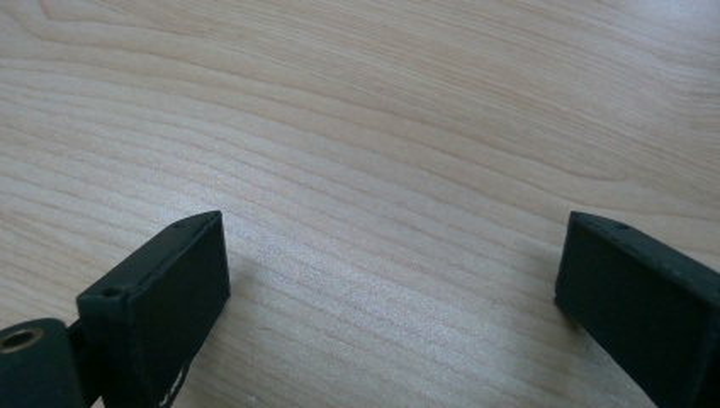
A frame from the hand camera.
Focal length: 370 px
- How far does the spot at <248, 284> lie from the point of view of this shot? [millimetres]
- The camera is 100 millimetres from the spot at <248, 284>.
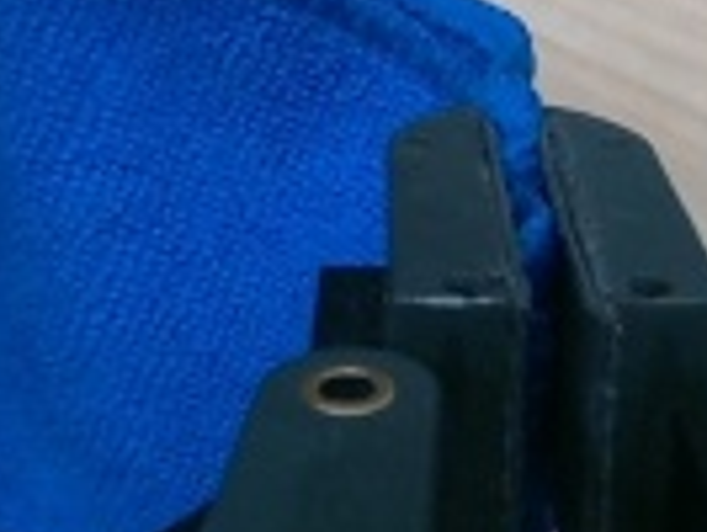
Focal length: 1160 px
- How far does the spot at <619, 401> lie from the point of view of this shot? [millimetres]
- The camera is 74 millimetres from the spot at <619, 401>.
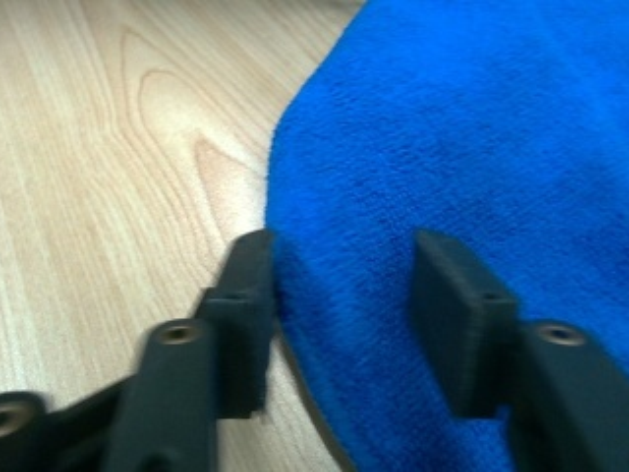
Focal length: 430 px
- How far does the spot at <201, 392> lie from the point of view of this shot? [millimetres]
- The camera is 55 millimetres from the spot at <201, 392>.
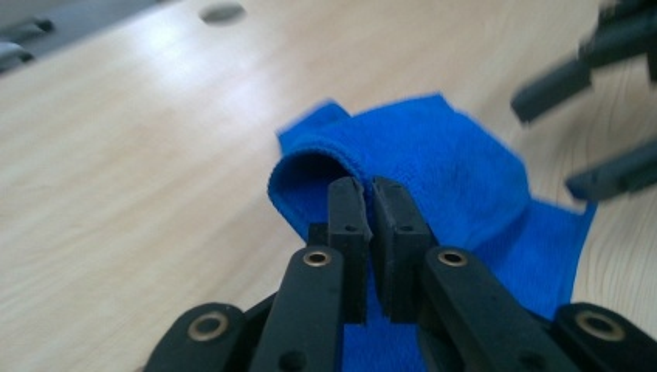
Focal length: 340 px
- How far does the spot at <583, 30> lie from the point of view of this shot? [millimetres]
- The camera is 311 millimetres from the spot at <583, 30>.
